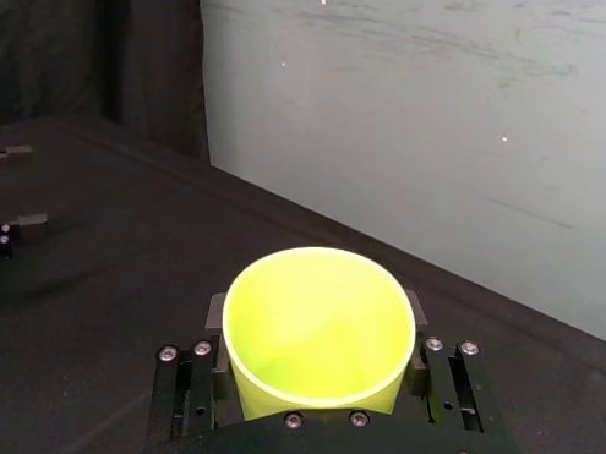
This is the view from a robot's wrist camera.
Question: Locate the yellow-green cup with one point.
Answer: (x=314, y=329)

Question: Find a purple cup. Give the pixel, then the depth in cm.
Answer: Not in view.

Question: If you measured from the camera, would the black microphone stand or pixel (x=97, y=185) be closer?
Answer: No black microphone stand visible.

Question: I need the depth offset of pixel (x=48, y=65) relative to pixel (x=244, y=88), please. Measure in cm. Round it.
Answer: Approx. -19 cm.

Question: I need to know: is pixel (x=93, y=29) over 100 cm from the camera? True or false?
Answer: False.

